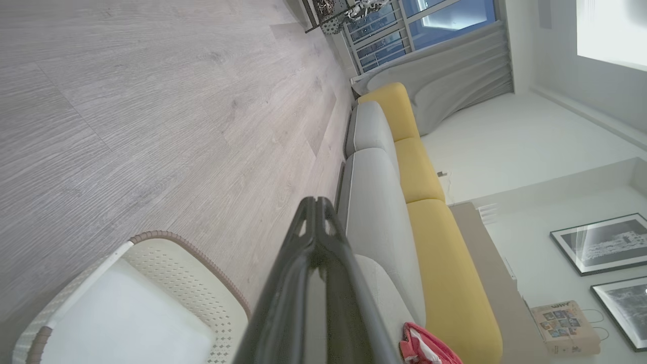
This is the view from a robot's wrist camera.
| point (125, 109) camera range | 0.52 m |
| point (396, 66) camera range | 3.45 m |
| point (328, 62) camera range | 2.59 m |
